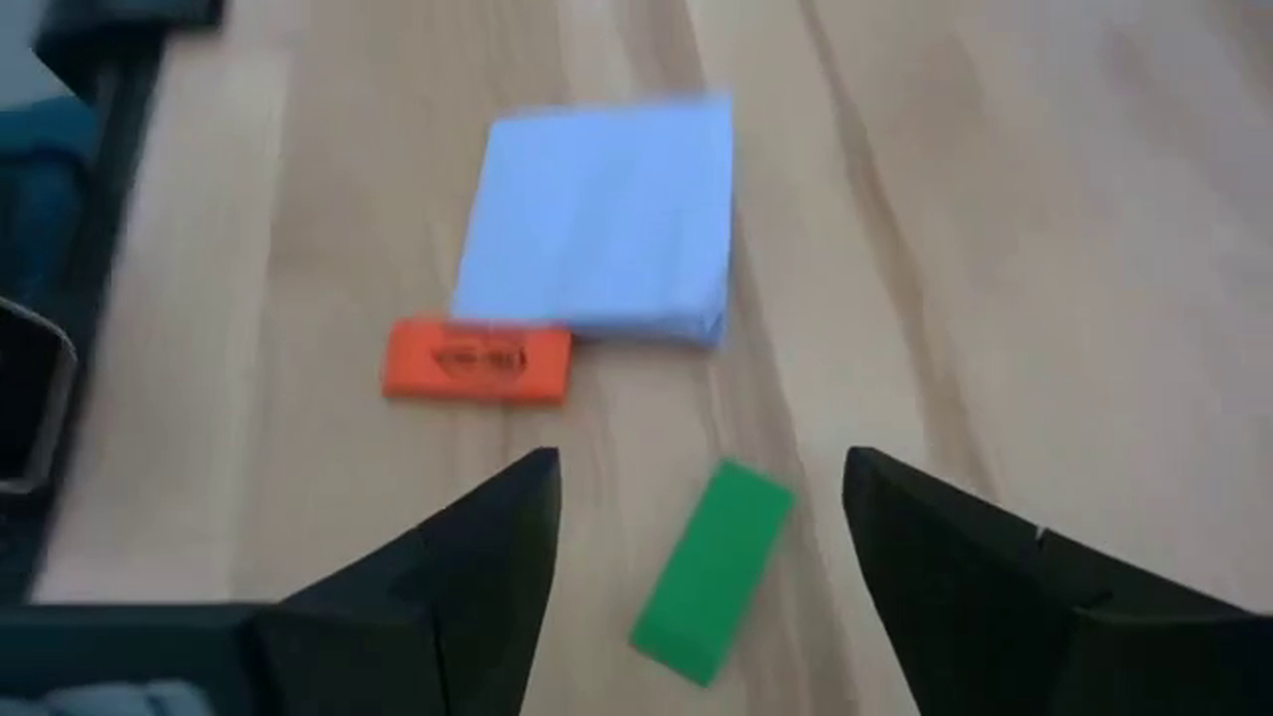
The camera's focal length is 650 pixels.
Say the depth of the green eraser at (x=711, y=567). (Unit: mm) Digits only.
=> 147
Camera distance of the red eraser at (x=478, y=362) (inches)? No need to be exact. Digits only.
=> 7
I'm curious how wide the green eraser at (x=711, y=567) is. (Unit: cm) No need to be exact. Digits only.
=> 2
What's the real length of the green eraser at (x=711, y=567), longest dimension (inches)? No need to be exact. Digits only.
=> 2
